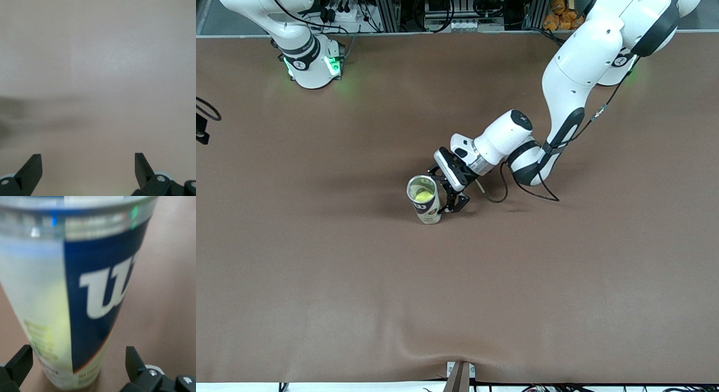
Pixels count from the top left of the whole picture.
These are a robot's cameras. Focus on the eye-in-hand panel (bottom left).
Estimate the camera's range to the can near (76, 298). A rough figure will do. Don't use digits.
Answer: Nine centimetres
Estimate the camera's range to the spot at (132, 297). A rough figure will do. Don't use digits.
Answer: Thirty-one centimetres
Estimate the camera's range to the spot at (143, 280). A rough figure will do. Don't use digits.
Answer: Thirty-four centimetres
